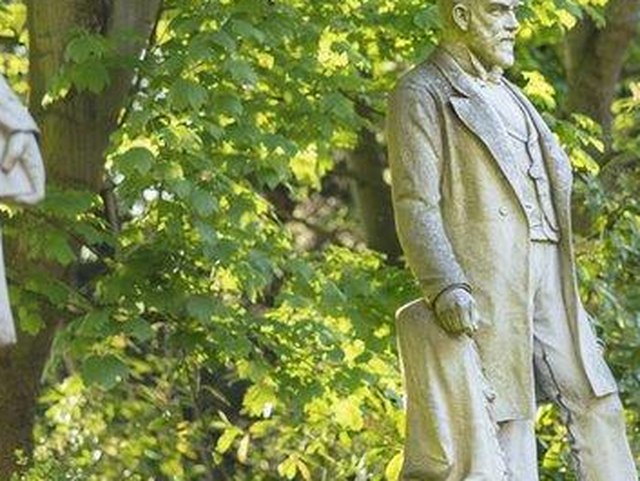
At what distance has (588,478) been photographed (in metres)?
9.27

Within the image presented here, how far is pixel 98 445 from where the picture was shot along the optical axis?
1746 centimetres

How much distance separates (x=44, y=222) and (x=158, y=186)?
32.5 inches

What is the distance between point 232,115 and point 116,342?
1.96 metres

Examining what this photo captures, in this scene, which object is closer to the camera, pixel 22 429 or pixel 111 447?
pixel 22 429

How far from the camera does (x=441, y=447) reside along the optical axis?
29.5ft

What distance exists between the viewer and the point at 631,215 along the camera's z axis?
14994 mm

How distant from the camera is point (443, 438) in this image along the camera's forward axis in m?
8.98

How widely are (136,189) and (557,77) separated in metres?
6.30

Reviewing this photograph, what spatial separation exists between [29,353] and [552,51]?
7.05m

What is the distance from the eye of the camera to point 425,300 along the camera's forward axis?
9067mm

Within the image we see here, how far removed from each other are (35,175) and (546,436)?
7.86 m

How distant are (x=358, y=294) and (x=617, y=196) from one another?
70.9 inches

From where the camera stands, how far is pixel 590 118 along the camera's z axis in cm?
1676

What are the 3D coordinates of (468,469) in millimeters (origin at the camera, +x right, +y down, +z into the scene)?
(480, 737, 8970)

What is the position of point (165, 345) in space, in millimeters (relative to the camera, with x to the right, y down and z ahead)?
(-923, 630, 16785)

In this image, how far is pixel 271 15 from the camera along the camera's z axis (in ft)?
44.0

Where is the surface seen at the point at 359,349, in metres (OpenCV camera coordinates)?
(0.20, 0.55, 13.96)

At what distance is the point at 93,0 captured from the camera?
13.5 meters
